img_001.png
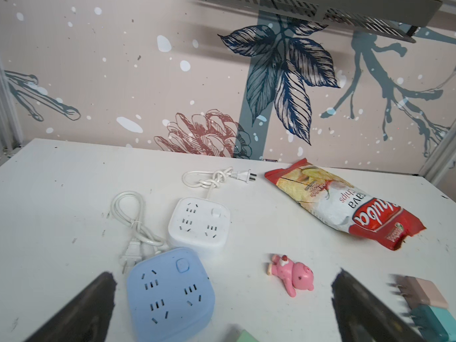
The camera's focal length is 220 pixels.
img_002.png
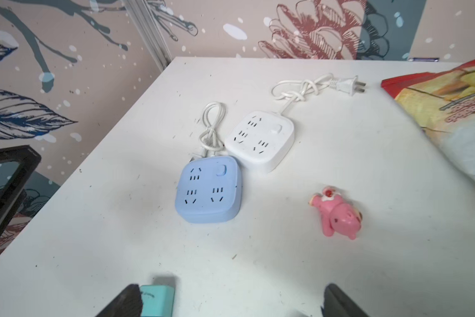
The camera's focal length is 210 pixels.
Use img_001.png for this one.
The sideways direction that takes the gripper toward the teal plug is right.
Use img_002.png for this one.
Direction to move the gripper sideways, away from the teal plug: right.
